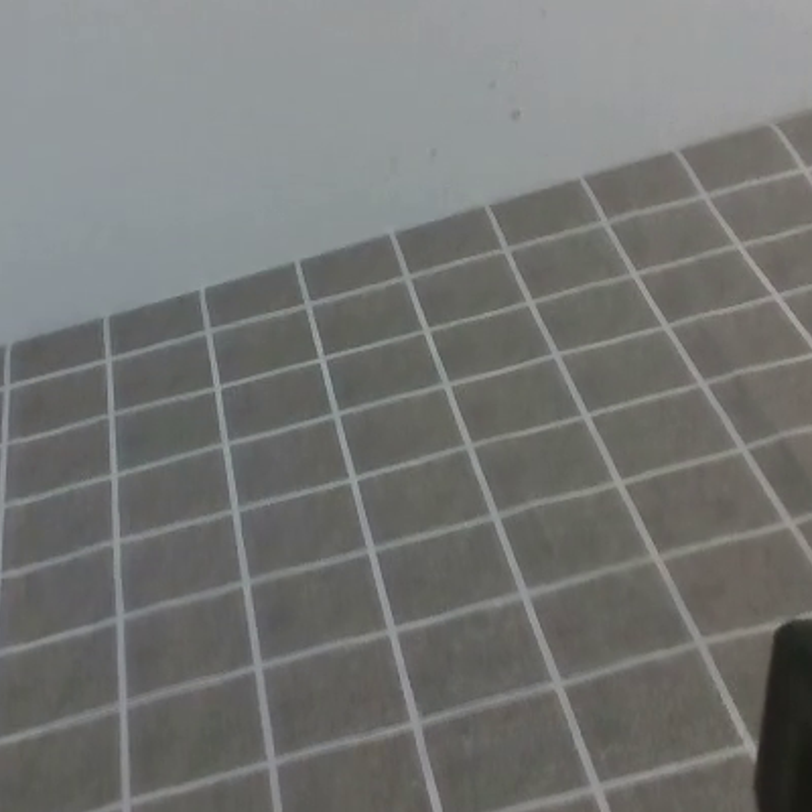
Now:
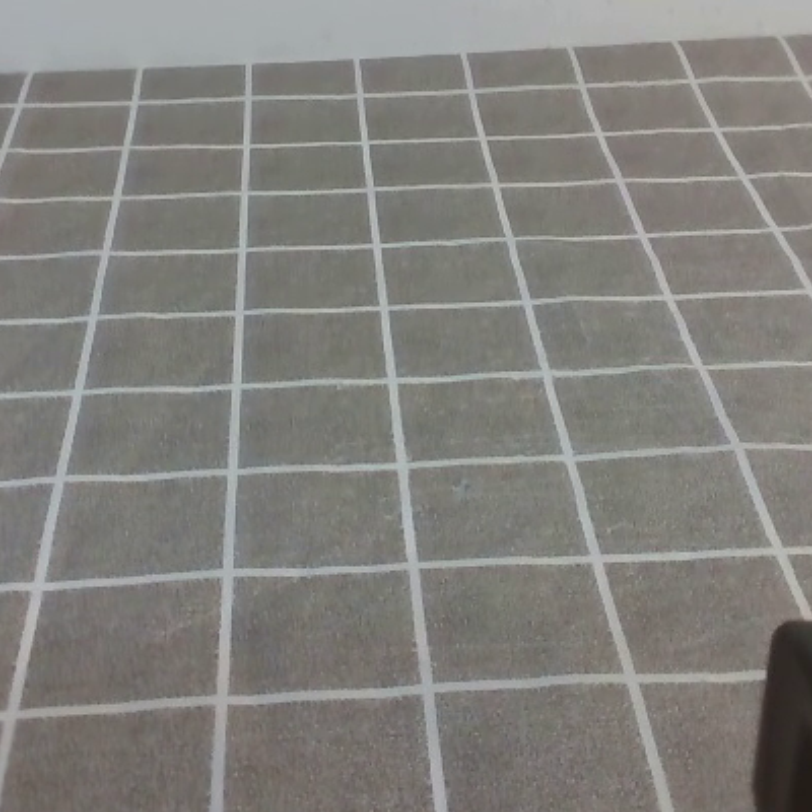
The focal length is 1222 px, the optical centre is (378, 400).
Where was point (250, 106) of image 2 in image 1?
[212, 340]
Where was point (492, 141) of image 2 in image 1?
[435, 333]
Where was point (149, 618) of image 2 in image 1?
out of view
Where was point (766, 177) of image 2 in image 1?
[686, 323]
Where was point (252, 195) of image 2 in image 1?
[232, 445]
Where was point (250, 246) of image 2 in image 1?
[241, 506]
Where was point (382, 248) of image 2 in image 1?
[357, 482]
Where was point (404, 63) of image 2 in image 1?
[342, 257]
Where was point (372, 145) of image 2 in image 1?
[328, 362]
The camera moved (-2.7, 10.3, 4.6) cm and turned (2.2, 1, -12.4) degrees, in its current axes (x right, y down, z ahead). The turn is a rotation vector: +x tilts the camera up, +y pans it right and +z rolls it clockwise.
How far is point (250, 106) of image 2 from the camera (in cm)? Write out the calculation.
Match in image 1: (212, 340)
Lens distortion: small
Corrected for the turn = (212, 340) rotated by (-2.2, -1, 12.4) degrees = (202, 350)
Parallax in y = 350 - 106 = 244 px
Pixels from centre = 350 - 400 = -50 px
Depth = (focal length * move down - pixels from centre * move ahead) / parallax = (1222 * 10.3 - (-50) * 4.6) / 244 = (12586.6 - (-230)) / 244 = 12816.6 / 244 = 52.5 cm
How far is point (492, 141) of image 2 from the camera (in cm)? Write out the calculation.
Match in image 1: (435, 333)
Lens distortion: small
Corrected for the turn = (435, 333) rotated by (-2.2, -1, 12.4) degrees = (422, 391)
Parallax in y = 391 - 141 = 250 px
Pixels from centre = 391 - 400 = -9 px
Depth = (focal length * move down - pixels from centre * move ahead) / parallax = (1222 * 10.3 - (-9) * 4.6) / 250 = (12586.6 - (-41.4)) / 250 = 12628 / 250 = 50.5 cm
